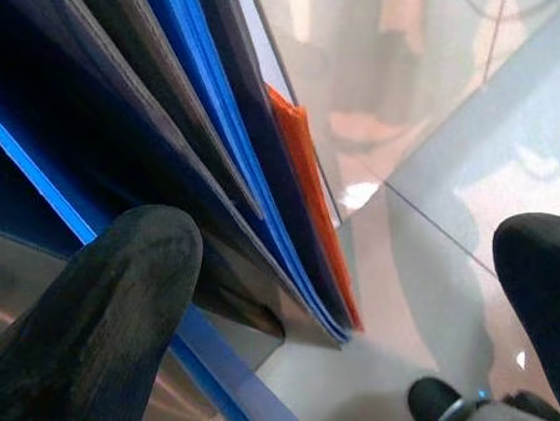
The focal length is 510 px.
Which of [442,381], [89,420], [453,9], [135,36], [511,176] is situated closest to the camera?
[89,420]

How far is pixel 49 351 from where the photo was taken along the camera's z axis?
6.3 centimetres

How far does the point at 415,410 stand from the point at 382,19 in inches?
16.96

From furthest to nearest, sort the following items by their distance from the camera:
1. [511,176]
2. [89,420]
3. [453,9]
[511,176] > [453,9] > [89,420]

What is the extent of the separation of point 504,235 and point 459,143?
2.287 ft

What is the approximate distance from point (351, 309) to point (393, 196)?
265 millimetres

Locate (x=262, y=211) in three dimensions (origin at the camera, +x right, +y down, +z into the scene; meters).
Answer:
(-0.008, 0.001, 0.236)

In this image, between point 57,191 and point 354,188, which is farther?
point 354,188

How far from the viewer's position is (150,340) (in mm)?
86

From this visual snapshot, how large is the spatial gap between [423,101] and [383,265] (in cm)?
23.6

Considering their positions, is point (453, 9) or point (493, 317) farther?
point (493, 317)

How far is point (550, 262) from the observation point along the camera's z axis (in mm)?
84

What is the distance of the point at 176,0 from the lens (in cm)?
11.9

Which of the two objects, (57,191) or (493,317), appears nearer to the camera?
(57,191)

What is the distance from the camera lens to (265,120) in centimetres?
18.8

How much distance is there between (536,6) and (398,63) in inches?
13.26

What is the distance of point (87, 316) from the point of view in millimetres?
67

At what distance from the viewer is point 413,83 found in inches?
22.88

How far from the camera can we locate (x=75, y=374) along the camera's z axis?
0.06m

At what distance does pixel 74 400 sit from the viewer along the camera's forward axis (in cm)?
6.3

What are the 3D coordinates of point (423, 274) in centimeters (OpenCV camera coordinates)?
(20.2, 9.0, 71.7)

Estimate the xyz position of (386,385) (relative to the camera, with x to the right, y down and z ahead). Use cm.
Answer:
(14.1, 23.2, 68.5)

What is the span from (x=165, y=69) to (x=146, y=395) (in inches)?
3.32
